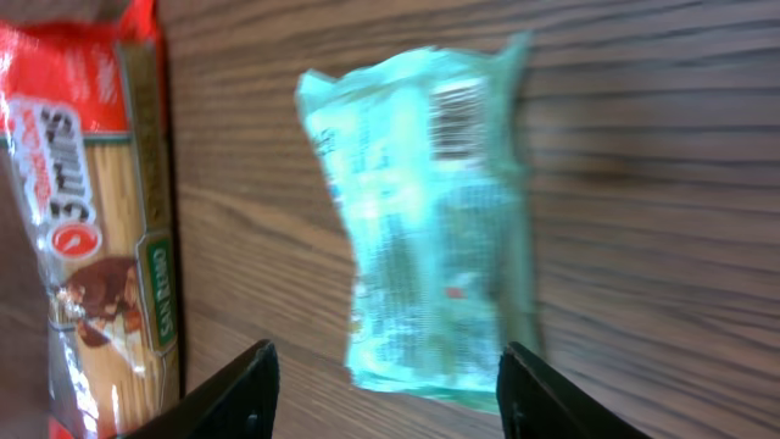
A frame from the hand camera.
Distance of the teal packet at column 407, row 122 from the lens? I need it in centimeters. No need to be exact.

about 13 centimeters

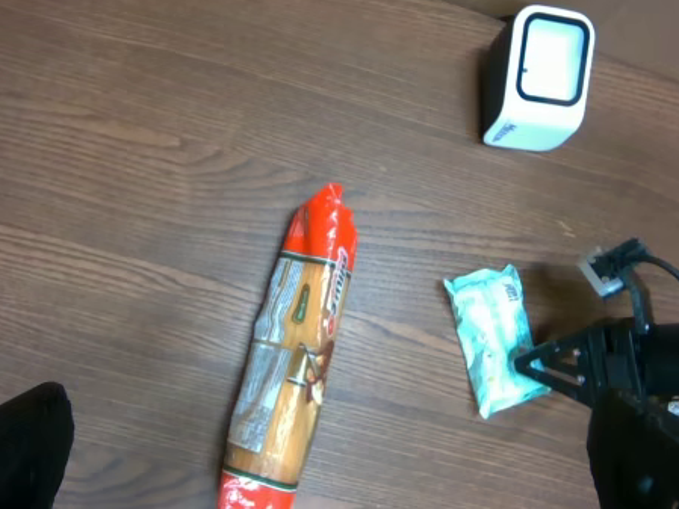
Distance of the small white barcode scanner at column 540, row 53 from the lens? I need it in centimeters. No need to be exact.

about 47 centimeters

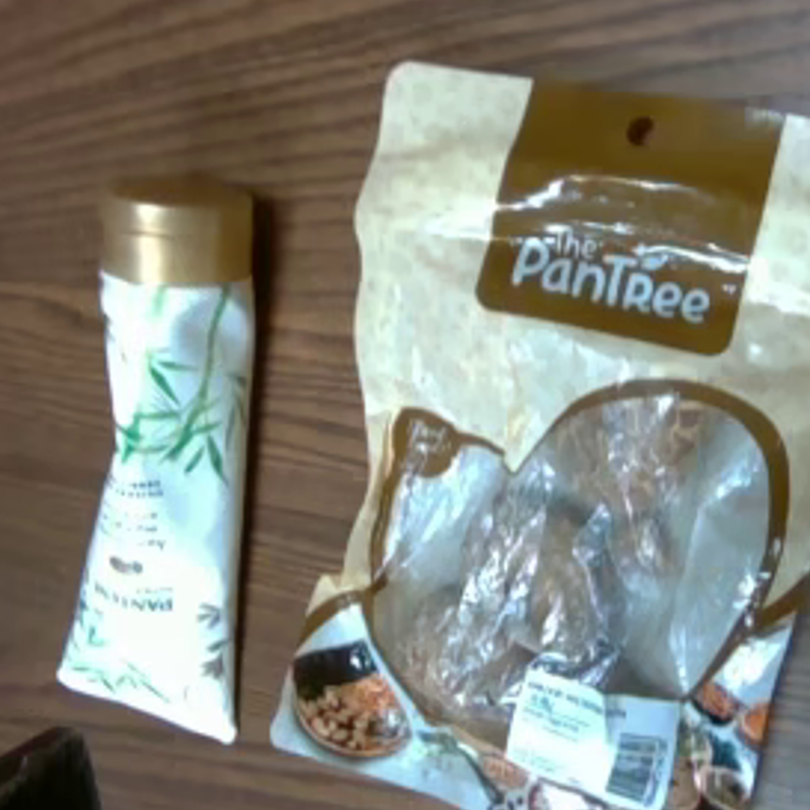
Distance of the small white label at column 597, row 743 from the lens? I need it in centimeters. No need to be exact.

about 28 centimeters

